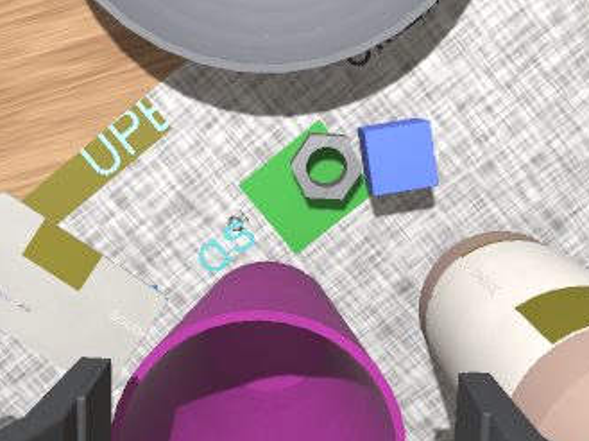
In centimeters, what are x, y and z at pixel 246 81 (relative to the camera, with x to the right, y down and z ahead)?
(-2.0, -5.9, 26.1)

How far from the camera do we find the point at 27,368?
11.28 inches

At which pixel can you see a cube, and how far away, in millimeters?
(398, 156), 243 millimeters

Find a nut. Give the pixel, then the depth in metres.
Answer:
(330, 187), 0.258 metres

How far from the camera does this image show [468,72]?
0.26m

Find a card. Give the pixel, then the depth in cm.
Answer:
(51, 287), 27.8 cm

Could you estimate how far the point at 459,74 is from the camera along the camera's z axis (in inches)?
10.32

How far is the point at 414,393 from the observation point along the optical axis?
29.2 cm

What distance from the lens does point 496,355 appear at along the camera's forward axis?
7.65 inches

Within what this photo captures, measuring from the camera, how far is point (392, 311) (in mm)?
284

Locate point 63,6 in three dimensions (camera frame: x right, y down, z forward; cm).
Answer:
(-9.6, -8.9, 25.4)

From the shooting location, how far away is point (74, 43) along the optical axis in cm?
25.7

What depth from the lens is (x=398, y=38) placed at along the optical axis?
25.9cm

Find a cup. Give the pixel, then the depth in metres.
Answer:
[258,434], 0.259 metres
